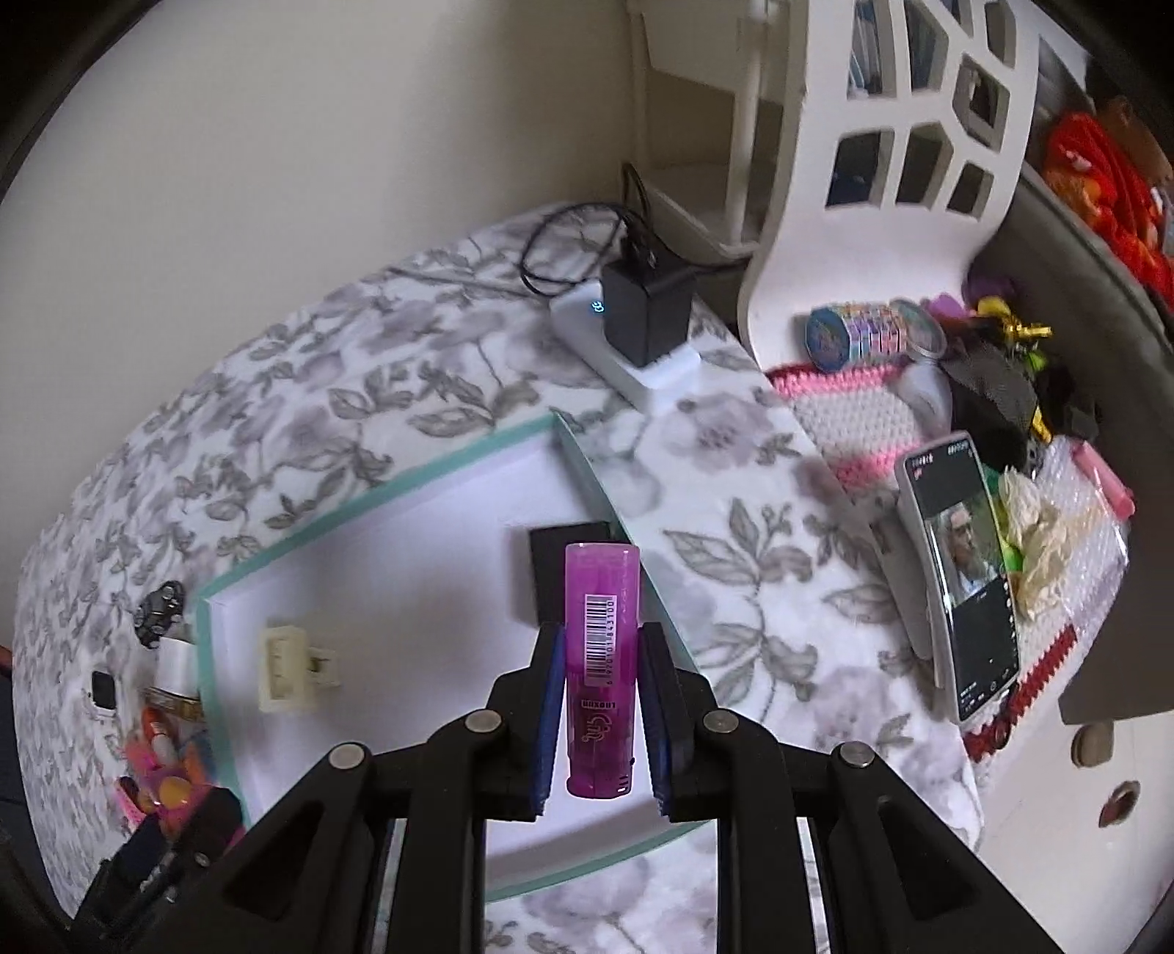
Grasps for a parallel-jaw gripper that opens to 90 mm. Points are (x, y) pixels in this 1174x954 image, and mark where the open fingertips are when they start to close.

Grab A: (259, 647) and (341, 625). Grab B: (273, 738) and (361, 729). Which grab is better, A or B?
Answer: A

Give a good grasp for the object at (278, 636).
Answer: [[269, 715], [354, 697]]

